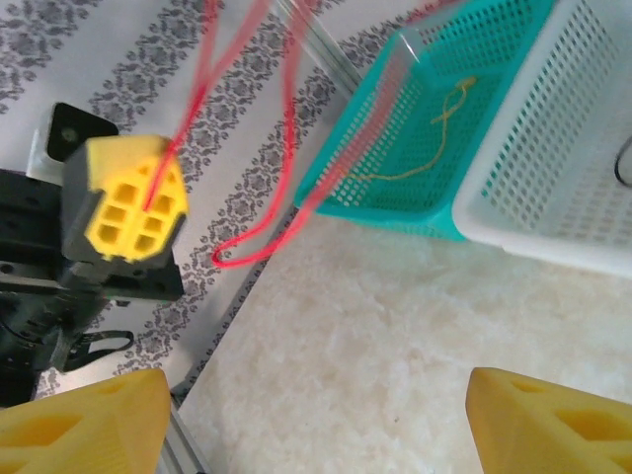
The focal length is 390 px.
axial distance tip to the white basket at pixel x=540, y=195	0.29 meters
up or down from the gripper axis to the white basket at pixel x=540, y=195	Down
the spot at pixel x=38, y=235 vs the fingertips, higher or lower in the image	Higher
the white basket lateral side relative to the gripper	Right
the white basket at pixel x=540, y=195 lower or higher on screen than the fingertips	Higher
